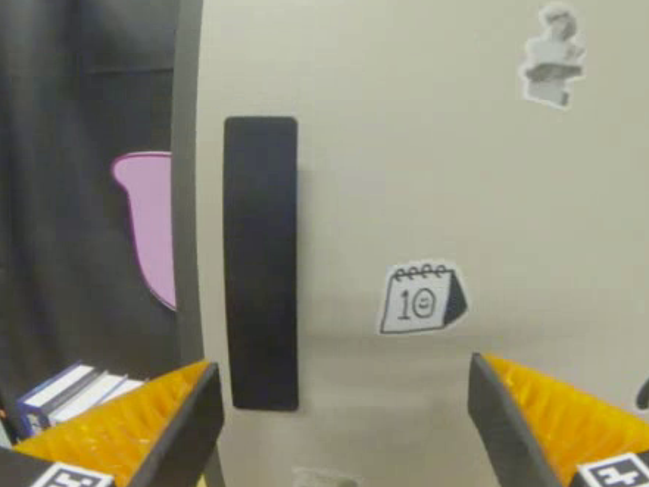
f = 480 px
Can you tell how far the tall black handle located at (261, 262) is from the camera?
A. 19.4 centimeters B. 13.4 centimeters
A. 19.4 centimeters
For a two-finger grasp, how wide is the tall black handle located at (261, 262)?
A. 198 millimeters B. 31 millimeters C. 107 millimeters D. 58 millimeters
B. 31 millimeters
